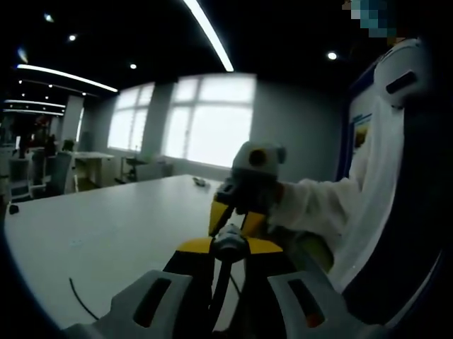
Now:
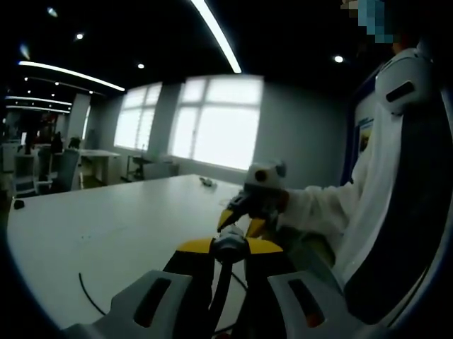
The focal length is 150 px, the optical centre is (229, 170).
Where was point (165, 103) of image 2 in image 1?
[158, 103]
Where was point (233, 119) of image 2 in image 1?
[226, 117]
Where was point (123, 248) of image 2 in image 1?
[117, 251]
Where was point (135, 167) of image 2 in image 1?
[129, 169]
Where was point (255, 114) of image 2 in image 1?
[248, 113]
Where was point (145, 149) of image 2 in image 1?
[138, 150]
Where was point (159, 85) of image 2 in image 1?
[152, 85]
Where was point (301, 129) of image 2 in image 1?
[295, 127]
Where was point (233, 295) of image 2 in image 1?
[229, 298]
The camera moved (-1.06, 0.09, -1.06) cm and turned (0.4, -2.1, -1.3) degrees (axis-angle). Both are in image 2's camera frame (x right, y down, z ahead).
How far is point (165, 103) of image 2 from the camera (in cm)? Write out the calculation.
In image 1: (158, 103)
Lens distortion: too large to triangulate
Estimated depth ≈ 283.6 cm
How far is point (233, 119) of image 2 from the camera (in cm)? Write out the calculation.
In image 1: (226, 117)
Lens distortion: small
With the camera's turn undone = (226, 117) rotated by (-0.4, 2.1, 1.3) degrees = (233, 118)
Parallax in y = 118 - 119 = -1 px, too small to triangulate
Estimated depth ≈ 250.0 cm
